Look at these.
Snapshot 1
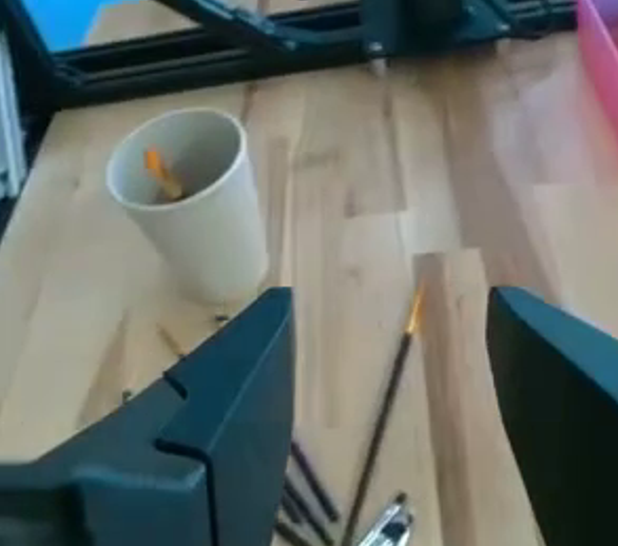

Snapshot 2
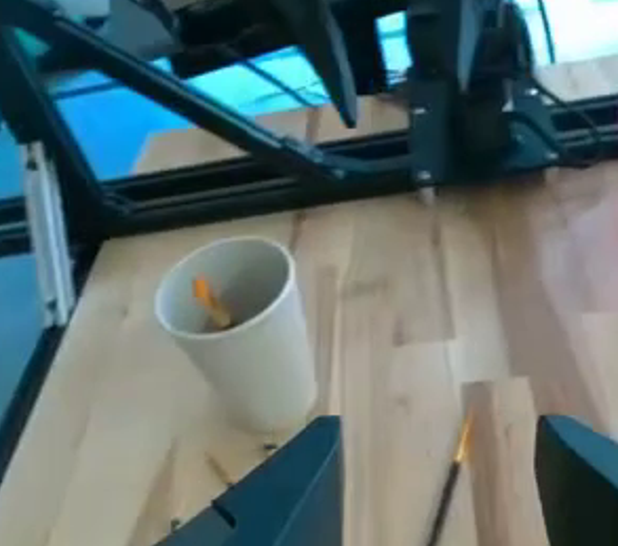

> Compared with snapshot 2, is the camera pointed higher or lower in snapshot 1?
Lower
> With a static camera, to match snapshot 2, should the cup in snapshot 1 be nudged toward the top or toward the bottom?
Toward the bottom
